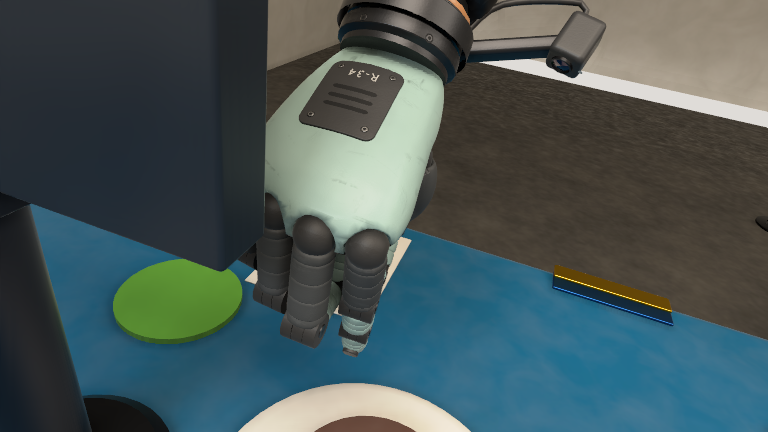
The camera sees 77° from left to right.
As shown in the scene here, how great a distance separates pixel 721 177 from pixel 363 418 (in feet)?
12.91

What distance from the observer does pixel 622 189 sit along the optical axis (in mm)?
2978

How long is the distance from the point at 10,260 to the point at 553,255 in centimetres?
223.3

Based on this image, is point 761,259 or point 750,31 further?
point 750,31

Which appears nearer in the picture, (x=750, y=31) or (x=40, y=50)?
(x=40, y=50)

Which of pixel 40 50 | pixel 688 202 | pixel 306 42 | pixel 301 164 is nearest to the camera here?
pixel 40 50

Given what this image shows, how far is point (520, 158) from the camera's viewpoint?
3.17 m

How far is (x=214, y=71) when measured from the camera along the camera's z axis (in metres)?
0.11

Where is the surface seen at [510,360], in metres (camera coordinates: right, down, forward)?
(0.117, 0.133, 0.444)

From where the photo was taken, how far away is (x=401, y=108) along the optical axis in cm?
20.2

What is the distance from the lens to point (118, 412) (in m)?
0.33

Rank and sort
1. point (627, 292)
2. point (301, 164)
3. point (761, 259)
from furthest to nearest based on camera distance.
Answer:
point (761, 259)
point (627, 292)
point (301, 164)

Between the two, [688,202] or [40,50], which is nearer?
[40,50]

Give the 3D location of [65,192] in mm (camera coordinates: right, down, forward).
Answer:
(-97, -7, 147)

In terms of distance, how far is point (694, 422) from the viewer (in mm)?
414

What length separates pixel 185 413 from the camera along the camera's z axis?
35.2cm

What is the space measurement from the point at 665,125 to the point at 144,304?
486.7 centimetres

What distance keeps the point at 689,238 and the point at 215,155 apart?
2950mm

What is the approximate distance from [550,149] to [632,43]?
10.329 ft

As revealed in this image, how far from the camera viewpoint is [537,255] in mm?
2198

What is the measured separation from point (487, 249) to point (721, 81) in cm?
496.6

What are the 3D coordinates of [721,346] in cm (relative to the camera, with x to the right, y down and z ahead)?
(35.3, 13.7, 50.4)

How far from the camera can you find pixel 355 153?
0.620 ft
